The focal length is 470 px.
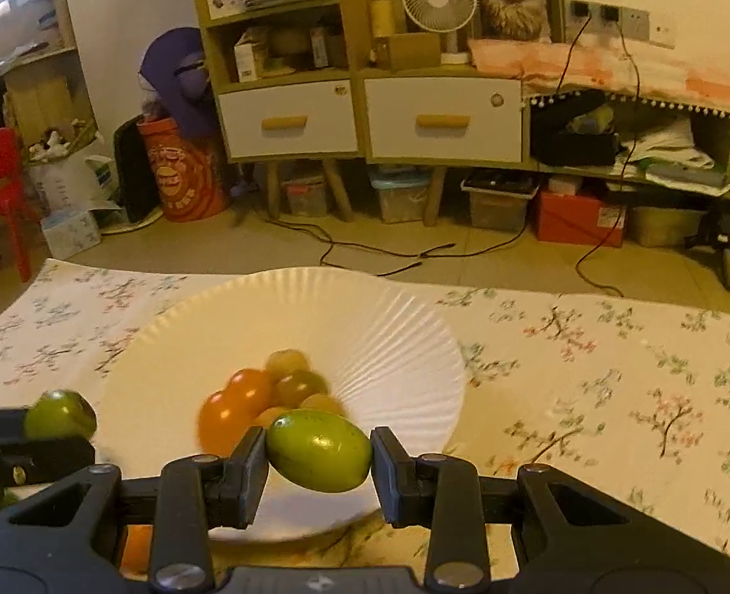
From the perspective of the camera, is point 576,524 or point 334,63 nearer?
point 576,524

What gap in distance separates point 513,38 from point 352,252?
2.396 ft

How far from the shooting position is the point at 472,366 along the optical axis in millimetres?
303

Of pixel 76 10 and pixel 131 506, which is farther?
pixel 76 10

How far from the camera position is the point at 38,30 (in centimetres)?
138.7

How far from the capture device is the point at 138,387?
264mm

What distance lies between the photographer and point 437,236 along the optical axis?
1.165 metres

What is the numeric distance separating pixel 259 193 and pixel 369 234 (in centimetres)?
35.7

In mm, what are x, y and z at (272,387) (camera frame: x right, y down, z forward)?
(-54, 52, 268)

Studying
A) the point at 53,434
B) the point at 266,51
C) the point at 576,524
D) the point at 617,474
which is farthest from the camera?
the point at 266,51

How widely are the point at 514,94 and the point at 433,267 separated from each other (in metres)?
0.439

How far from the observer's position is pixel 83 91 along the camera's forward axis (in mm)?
1520

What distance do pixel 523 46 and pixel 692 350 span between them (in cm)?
93.3

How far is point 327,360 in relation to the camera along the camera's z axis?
0.306 m

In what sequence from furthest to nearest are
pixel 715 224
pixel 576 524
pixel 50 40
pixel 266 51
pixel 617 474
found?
1. pixel 50 40
2. pixel 266 51
3. pixel 715 224
4. pixel 617 474
5. pixel 576 524

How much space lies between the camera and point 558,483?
8.2 centimetres

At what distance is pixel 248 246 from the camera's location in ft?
4.023

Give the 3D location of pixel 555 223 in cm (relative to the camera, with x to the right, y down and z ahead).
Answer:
(46.7, -18.2, 107.9)

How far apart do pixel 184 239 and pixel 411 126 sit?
0.725 metres

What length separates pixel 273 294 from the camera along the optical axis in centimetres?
33.2

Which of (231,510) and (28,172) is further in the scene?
(28,172)

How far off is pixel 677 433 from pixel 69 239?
1596 millimetres

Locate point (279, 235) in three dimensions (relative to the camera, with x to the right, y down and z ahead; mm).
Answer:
(-229, -168, 1254)
